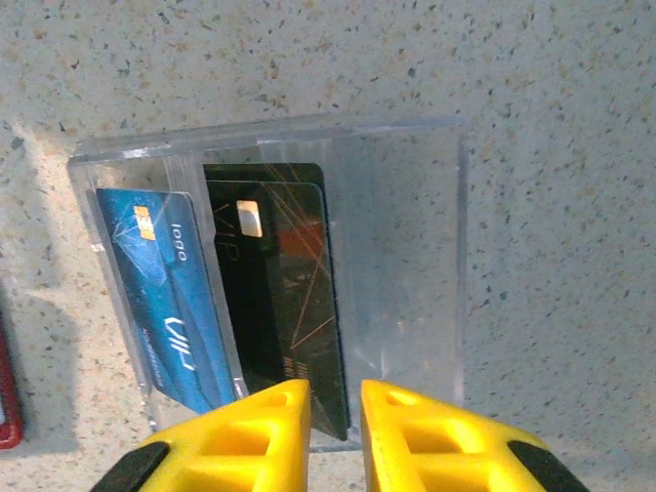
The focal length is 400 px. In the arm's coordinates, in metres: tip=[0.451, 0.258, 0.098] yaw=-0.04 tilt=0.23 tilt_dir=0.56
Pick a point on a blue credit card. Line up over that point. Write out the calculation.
Blue credit card: at (169, 297)
Going straight down, the gripper lands at: (316, 338)
Offset right in the picture: about -0.045 m
Offset up in the picture: about 0.006 m
Picture right, in the arm's axes = (cos(yaw), sin(yaw)) = (cos(-0.04), sin(-0.04)) = (0.999, -0.040)
Picture up, in the arm's axes = (-sin(yaw), cos(yaw)) = (0.040, 0.999)
Move = offset right * picture right + offset up * picture up = -0.045 * (0.999, -0.040) + 0.006 * (0.040, 0.999) = (-0.045, 0.008) m
Goal = tip + move = (0.451, 0.258) + (-0.045, 0.008) = (0.406, 0.266) m
Length of the move = sqrt((-0.045)^2 + 0.008^2) = 0.046 m
Already lined up (within 0.02 m)? 0.046 >= 0.02, so no
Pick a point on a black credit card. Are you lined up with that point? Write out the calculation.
Black credit card: at (282, 297)
Going straight down, the gripper lands at: (316, 338)
Offset right in the picture: about -0.008 m
Offset up in the picture: about 0.011 m
Picture right, in the arm's axes = (cos(yaw), sin(yaw)) = (cos(-0.04), sin(-0.04)) = (0.999, -0.040)
Picture up, in the arm's axes = (-sin(yaw), cos(yaw)) = (0.040, 0.999)
Move = offset right * picture right + offset up * picture up = -0.008 * (0.999, -0.040) + 0.011 * (0.040, 0.999) = (-0.008, 0.011) m
Goal = tip + move = (0.451, 0.258) + (-0.008, 0.011) = (0.443, 0.269) m
Length of the move = sqrt((-0.008)^2 + 0.011^2) = 0.014 m
Lined up (within 0.02 m)? 0.014 < 0.02, so yes
